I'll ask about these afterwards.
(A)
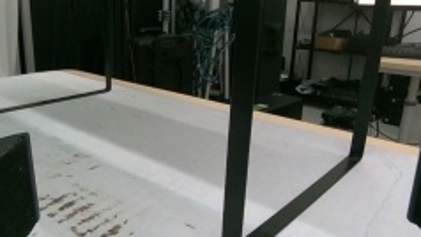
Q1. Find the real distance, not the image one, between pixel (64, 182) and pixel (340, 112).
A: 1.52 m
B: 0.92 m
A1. A

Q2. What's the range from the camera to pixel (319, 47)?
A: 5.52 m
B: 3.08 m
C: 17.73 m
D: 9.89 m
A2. B

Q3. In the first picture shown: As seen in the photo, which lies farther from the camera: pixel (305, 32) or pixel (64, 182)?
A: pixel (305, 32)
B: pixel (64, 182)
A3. A

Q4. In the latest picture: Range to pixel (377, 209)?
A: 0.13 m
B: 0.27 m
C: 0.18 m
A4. B

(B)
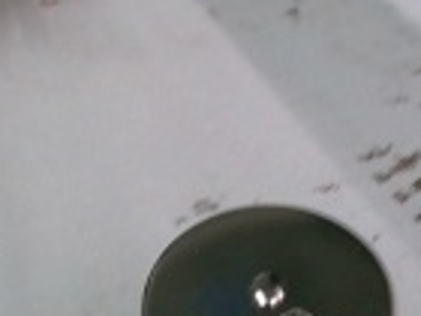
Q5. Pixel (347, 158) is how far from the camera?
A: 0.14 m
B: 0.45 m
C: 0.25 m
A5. C

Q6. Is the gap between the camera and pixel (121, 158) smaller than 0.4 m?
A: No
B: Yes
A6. B

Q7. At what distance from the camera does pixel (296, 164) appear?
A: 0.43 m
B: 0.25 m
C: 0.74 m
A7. B

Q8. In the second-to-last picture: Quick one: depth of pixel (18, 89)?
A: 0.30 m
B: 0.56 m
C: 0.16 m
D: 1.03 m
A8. B

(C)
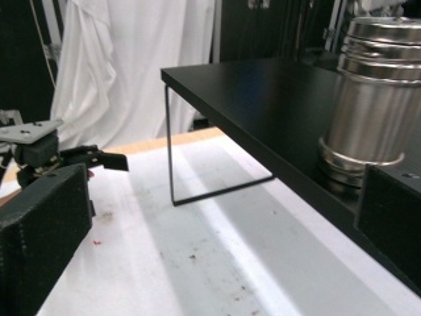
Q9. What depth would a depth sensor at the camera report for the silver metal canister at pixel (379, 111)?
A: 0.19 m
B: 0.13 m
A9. B

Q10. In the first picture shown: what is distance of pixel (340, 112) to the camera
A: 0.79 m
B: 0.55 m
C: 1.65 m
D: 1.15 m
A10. C

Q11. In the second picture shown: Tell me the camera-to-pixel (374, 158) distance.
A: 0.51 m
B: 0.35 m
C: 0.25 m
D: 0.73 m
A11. C

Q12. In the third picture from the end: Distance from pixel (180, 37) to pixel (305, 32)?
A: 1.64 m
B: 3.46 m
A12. A

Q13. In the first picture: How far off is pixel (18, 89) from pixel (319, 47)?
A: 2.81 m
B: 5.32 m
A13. A

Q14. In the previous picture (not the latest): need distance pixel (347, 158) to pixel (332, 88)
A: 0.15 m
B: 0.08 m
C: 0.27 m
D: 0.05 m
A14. D

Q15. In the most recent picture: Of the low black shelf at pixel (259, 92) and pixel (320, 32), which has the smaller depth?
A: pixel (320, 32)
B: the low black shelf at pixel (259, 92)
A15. B

